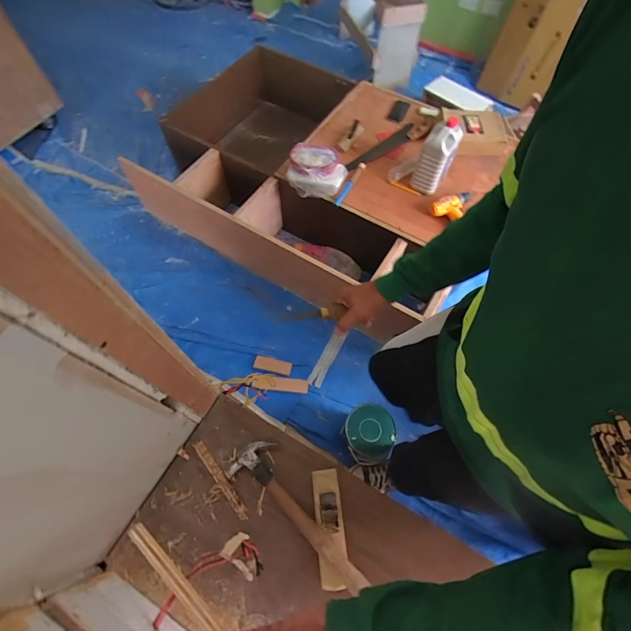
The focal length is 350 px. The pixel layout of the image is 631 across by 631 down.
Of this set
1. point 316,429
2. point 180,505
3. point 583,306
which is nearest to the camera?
point 583,306

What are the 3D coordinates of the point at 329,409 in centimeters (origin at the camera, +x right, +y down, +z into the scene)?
(5.6, 37.3, 138.8)

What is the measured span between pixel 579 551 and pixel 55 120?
270.0cm

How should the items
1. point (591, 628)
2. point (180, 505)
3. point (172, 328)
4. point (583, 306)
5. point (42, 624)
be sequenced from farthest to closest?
point (172, 328), point (180, 505), point (42, 624), point (591, 628), point (583, 306)

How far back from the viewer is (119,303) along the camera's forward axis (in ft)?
1.190

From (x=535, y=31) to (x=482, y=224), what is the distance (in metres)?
2.109

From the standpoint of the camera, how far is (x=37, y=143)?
1906mm

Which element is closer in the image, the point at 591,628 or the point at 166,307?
the point at 591,628

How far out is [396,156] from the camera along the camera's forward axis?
150.1cm

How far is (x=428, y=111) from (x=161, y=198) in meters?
1.268

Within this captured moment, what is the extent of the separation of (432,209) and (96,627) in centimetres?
142.5

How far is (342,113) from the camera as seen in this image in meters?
1.622

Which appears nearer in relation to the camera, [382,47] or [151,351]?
[151,351]

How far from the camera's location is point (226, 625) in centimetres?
57.1

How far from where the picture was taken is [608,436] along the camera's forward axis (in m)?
0.212

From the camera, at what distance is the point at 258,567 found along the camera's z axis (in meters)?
0.605

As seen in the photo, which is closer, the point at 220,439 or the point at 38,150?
the point at 220,439

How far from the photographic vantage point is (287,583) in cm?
60.9

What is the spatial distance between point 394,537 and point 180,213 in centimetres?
149.0

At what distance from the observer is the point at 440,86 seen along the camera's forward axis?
1.910 meters

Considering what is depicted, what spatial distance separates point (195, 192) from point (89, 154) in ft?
2.986

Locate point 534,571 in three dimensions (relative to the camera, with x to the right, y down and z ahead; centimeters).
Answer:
(20.9, 24.4, 33.3)

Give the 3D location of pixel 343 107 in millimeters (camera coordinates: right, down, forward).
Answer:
(129, -965, 1620)
